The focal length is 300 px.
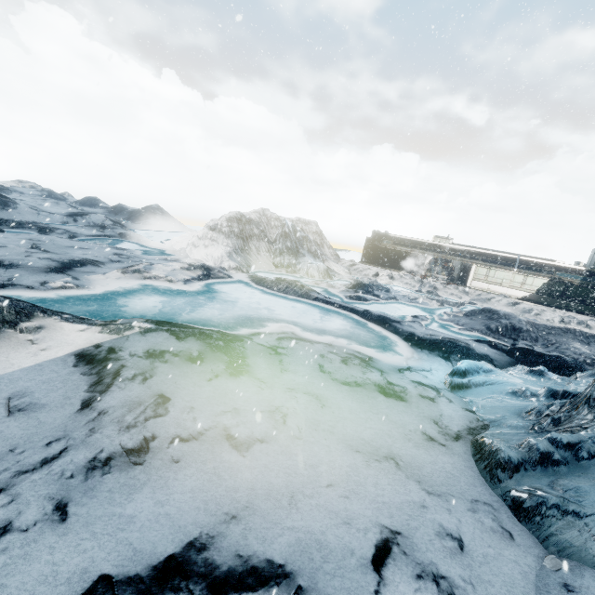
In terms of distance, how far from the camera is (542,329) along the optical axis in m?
20.1

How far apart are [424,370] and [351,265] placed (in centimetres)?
2731

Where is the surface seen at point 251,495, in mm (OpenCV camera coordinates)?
(-871, 3758, 5633)

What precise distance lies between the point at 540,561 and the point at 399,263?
37.3 meters

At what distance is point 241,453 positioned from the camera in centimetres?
654

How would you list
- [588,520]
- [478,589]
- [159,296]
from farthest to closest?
1. [159,296]
2. [588,520]
3. [478,589]

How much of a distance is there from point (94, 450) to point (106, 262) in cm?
1910

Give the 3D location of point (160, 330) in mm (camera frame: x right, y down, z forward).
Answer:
(-4833, 1163, 10484)

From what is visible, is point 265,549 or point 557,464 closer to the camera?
point 265,549

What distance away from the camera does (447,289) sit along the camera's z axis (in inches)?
1328

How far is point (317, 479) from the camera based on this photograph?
623 centimetres

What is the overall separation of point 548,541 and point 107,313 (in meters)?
16.3

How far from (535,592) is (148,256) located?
2932 cm

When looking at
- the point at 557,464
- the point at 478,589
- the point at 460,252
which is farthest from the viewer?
the point at 460,252

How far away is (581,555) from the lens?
5.21 metres

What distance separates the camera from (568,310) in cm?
3117

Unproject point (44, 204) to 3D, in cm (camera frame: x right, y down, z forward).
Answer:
(-3941, -1454, 4628)

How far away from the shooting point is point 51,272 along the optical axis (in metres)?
16.4

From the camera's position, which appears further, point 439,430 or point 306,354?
point 306,354

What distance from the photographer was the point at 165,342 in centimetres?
995

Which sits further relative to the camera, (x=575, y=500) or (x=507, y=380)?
(x=507, y=380)

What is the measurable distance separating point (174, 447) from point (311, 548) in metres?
3.34

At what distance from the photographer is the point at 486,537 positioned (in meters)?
5.61
